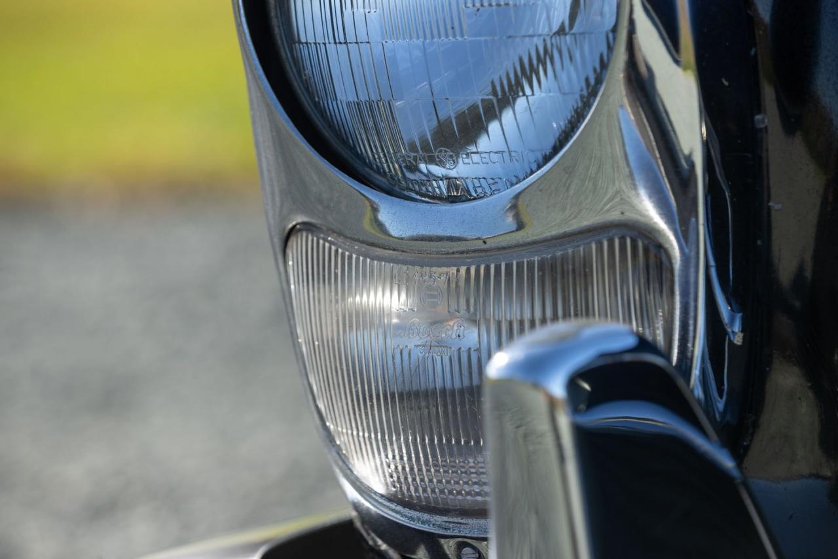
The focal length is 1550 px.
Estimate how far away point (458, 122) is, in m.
0.673
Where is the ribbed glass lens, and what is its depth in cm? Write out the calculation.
Pixel: (443, 346)
Opposite edges: (316, 397), (664, 263)
Apparent size = √((664 − 316)² + (397 − 263)²) = 373 px
True size ≈ 17.0 cm
Distance = focal length × true size ÷ apparent size = 1550 × 17.0 ÷ 373 = 70.6 cm
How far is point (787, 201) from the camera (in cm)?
64.9
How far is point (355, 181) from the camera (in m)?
0.695
